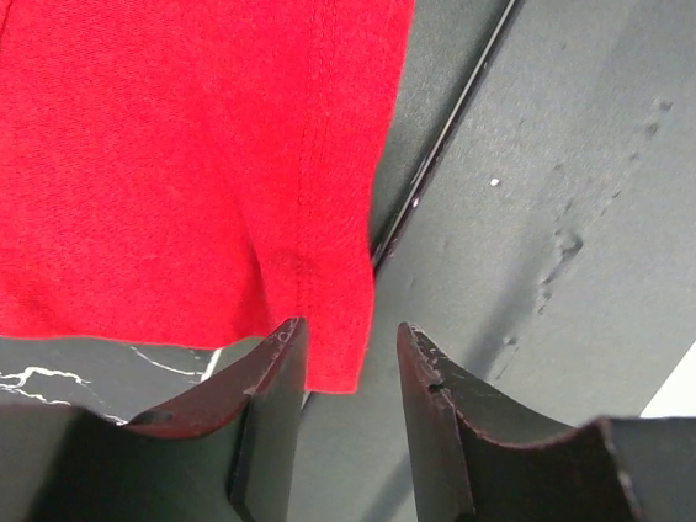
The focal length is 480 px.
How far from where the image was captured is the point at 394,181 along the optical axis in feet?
0.567

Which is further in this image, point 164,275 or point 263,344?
point 164,275

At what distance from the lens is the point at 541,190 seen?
0.554 feet

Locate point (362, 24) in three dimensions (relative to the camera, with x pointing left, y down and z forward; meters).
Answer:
(-0.005, -0.078, 0.160)

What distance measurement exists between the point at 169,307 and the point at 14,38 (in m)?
0.106

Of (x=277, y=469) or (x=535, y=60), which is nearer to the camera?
(x=277, y=469)

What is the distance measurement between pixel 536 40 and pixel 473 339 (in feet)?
0.350

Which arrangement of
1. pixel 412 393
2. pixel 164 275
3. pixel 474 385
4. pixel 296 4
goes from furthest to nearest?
pixel 164 275, pixel 296 4, pixel 412 393, pixel 474 385

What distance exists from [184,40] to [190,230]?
2.58 inches

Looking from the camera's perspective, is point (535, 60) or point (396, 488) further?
point (396, 488)

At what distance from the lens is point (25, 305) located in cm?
18.2

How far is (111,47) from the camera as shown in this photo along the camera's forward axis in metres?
0.166

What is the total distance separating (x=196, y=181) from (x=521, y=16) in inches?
4.90

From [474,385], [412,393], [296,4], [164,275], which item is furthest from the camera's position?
[164,275]

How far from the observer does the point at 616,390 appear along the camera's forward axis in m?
0.183

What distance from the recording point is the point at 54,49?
168 millimetres

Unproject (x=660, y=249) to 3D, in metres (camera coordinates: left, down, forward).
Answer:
(-0.113, -0.004, 0.169)

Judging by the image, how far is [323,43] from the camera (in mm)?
162

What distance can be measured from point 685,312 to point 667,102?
7.6cm

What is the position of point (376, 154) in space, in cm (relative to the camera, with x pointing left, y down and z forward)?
(-1.0, -3.8, 17.1)

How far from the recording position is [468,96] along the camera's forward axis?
6.48 inches

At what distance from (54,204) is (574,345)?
0.203 m

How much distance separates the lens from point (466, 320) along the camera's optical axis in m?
0.181
